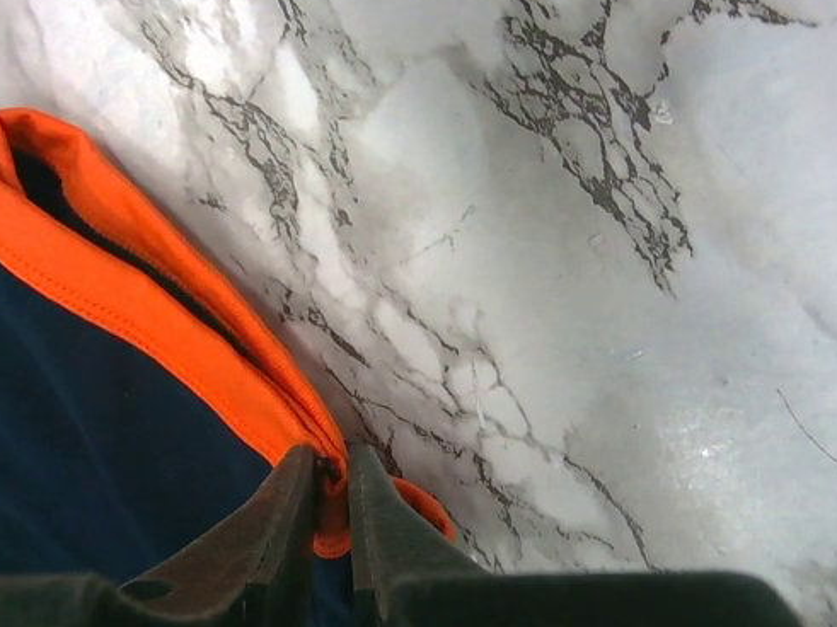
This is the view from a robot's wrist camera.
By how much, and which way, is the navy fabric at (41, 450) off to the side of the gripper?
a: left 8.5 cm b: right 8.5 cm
a

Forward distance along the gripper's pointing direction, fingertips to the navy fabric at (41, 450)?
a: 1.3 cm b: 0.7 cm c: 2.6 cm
c

